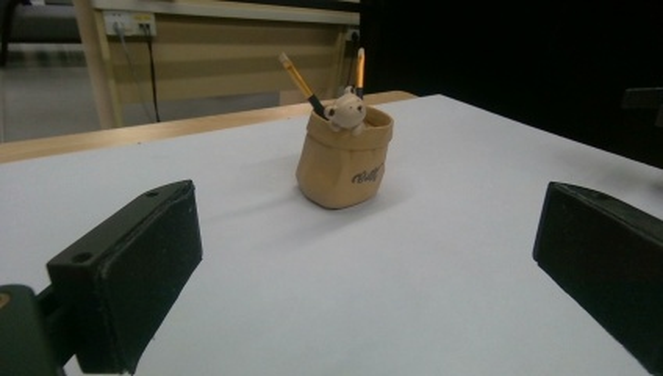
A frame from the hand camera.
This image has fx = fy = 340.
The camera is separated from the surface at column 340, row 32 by 190.4 cm.
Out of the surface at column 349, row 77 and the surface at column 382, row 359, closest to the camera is the surface at column 382, row 359.
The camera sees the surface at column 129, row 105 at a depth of 141.5 cm.
